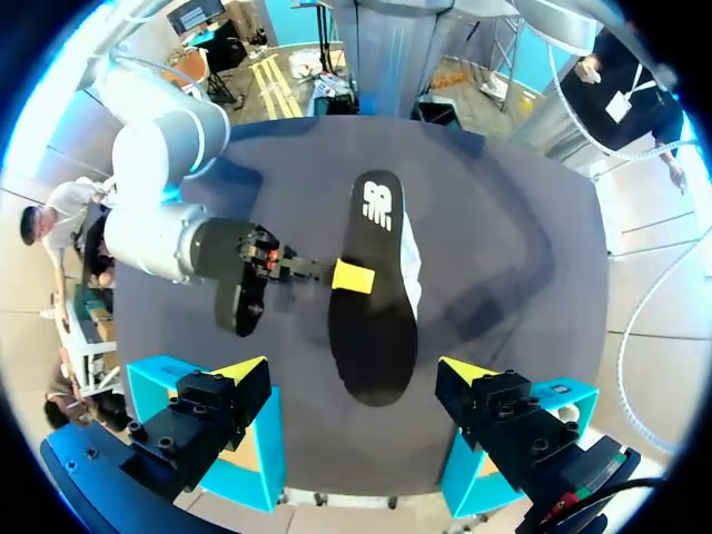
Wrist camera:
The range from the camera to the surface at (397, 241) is 231 mm.
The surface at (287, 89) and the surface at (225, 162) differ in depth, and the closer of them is the surface at (225, 162).
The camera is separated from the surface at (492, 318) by 443 mm.
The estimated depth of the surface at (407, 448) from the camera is 423 mm.
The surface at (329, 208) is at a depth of 473 mm.
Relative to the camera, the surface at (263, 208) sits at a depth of 478 mm.
